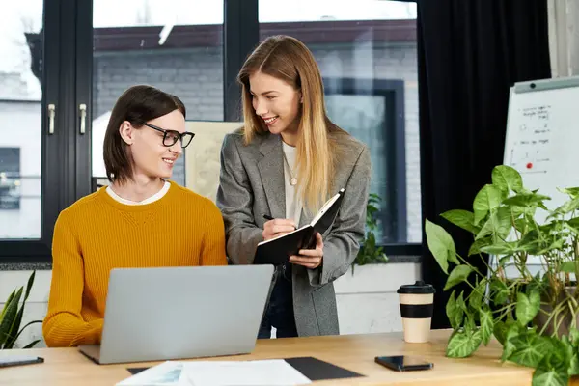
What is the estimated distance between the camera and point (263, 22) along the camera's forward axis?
3.91 meters

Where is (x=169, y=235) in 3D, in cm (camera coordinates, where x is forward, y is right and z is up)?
(199, -34, -12)

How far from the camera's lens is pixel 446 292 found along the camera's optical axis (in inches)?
147

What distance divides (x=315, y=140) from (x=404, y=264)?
196 cm

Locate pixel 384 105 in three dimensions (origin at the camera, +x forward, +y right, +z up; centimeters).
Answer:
(409, 55, 50)

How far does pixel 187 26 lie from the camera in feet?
12.4

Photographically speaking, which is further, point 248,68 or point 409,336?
point 248,68

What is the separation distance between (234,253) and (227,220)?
16cm

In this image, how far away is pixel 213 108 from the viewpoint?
3781 millimetres

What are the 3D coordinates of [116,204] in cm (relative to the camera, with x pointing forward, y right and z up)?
(196, -48, -3)

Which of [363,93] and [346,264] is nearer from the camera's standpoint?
[346,264]

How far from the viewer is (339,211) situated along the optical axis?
2096 mm

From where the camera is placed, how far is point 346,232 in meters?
2.08

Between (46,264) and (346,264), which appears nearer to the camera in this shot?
(346,264)

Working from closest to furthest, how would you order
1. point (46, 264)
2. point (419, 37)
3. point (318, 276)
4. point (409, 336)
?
1. point (409, 336)
2. point (318, 276)
3. point (46, 264)
4. point (419, 37)

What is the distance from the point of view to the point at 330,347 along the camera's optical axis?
1.52 meters

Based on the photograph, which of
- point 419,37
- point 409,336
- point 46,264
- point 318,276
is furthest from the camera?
point 419,37

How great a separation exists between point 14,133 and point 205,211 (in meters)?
1.81

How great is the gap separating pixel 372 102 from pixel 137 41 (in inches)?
53.1

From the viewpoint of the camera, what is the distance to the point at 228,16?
3773 millimetres

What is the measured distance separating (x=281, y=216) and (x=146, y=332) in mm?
892

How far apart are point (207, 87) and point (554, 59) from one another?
196 cm

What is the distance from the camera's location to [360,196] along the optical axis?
2115 millimetres
